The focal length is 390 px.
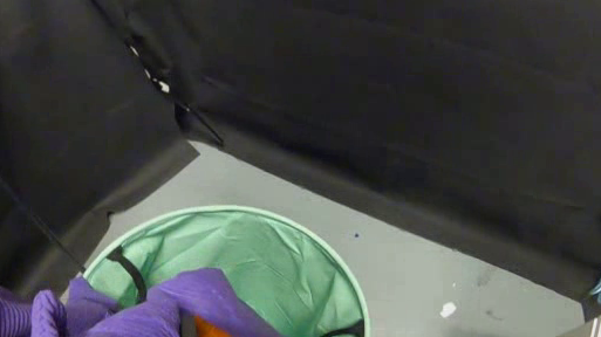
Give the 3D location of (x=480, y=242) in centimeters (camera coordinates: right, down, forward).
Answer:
(52.2, 22.0, 94.9)

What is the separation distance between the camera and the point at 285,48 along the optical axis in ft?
2.705

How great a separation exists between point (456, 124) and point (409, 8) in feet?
0.946

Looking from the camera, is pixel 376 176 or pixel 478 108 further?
pixel 376 176

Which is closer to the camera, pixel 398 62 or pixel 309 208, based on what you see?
pixel 398 62

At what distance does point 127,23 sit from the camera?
35.99 inches

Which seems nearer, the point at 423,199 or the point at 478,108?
the point at 478,108

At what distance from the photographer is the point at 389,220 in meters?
1.036

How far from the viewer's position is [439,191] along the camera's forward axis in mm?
934

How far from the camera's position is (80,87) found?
2.758 ft

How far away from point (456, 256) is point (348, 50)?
2.203 feet

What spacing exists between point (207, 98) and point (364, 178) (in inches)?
20.80

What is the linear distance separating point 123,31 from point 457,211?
107.5cm

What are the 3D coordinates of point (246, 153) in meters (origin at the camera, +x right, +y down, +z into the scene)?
(-0.163, -0.050, 1.135)

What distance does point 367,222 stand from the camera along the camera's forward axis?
3.371ft

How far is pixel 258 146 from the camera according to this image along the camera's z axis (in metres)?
1.122

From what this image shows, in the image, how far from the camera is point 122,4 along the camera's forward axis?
87.2 cm
